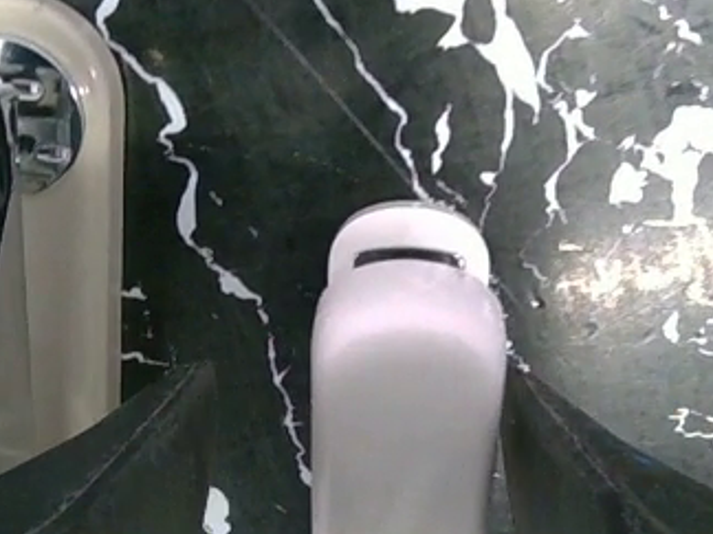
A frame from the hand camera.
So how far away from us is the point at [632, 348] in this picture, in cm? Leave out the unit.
17
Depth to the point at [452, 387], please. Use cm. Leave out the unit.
12
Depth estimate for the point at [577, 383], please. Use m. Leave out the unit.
0.17
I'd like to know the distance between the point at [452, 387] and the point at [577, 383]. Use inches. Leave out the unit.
2
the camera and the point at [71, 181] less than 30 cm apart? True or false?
true
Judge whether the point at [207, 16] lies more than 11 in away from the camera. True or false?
false
